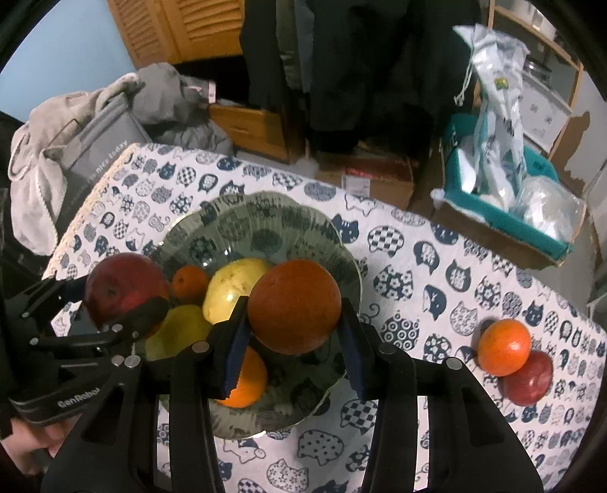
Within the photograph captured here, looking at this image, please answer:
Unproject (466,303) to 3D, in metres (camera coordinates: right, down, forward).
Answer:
(0.194, 0.066, 0.204)

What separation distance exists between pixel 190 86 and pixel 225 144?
269 mm

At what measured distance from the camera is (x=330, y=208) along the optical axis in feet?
0.892

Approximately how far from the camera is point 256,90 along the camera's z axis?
462 millimetres

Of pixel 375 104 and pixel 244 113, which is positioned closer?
pixel 375 104

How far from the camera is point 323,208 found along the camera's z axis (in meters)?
0.274

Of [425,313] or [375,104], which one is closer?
[425,313]

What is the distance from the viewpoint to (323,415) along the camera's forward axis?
0.166m

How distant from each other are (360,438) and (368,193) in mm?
547

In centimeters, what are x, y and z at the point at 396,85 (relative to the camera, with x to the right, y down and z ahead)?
(21.1, -32.8, 36.3)

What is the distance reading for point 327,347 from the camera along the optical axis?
0.660 feet

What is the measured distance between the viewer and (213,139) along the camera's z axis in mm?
767

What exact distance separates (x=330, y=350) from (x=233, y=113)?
0.793 m

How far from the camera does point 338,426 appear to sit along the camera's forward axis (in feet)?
0.522

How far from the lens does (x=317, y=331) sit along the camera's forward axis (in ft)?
0.308

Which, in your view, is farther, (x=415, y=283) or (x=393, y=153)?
(x=393, y=153)

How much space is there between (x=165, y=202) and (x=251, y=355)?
273 mm

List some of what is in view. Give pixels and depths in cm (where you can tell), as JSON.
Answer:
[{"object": "orange", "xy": [503, 347]}, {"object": "red apple", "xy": [529, 379]}, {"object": "cat-print cloth", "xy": [436, 265], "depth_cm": 22.1}]
